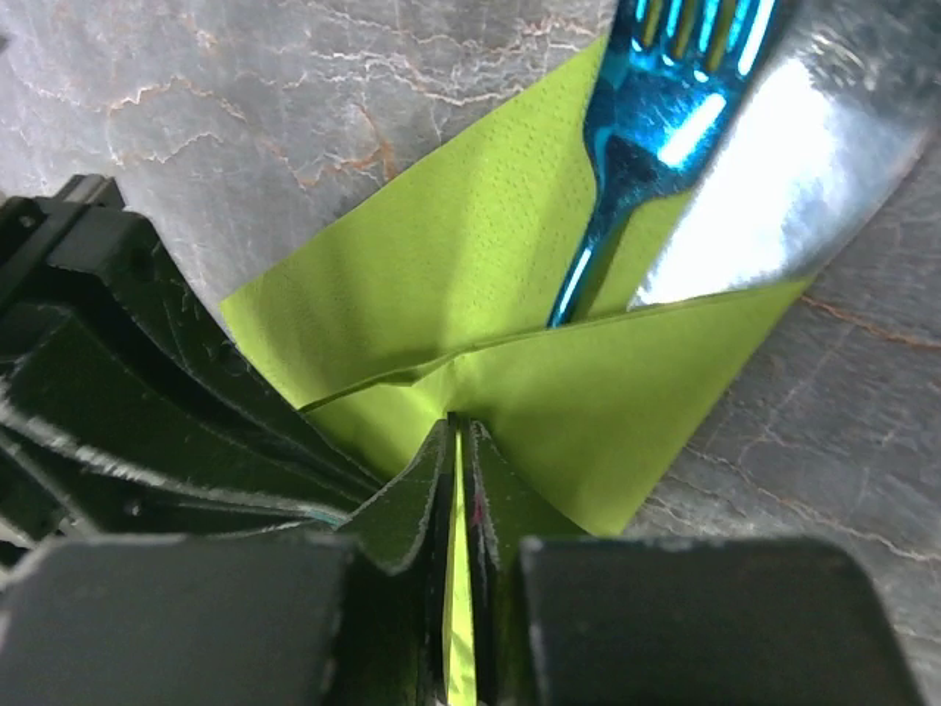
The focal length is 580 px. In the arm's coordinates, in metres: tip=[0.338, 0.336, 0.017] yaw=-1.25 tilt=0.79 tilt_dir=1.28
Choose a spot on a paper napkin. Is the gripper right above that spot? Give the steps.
Paper napkin: pixel (485, 250)
Spot straight below the gripper: (460, 434)
Offset right in the picture ≈ 0.006 m
Offset up in the picture ≈ 0.049 m
Picture right, in the arm's axes = (cos(yaw), sin(yaw)) = (cos(-1.25), sin(-1.25)) = (0.315, -0.949)
Picture up, in the arm's axes = (-sin(yaw), cos(yaw)) = (0.949, 0.315)
Move = offset right × picture right + offset up × picture up = 0.006 × (0.315, -0.949) + 0.049 × (0.949, 0.315) = (0.048, 0.010) m
New position = tip + move = (0.338, 0.336) + (0.048, 0.010) = (0.386, 0.346) m
Distance to move = √(0.048² + 0.010²) = 0.049 m
Lined up (within 0.02 m)? 0.049 ≥ 0.02, so no
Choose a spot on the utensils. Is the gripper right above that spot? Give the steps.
Utensils: pixel (635, 155)
Spot straight below the gripper: (460, 434)
Offset right in the picture ≈ 0.039 m
Offset up in the picture ≈ 0.072 m
Picture right, in the arm's axes = (cos(yaw), sin(yaw)) = (cos(-1.25), sin(-1.25)) = (0.315, -0.949)
Picture up, in the arm's axes = (-sin(yaw), cos(yaw)) = (0.949, 0.315)
Move = offset right × picture right + offset up × picture up = 0.039 × (0.315, -0.949) + 0.072 × (0.949, 0.315) = (0.081, -0.014) m
New position = tip + move = (0.338, 0.336) + (0.081, -0.014) = (0.419, 0.322) m
Distance to move = √(0.081² + (-0.014)²) = 0.082 m
Lined up (within 0.02 m)? 0.082 ≥ 0.02, so no
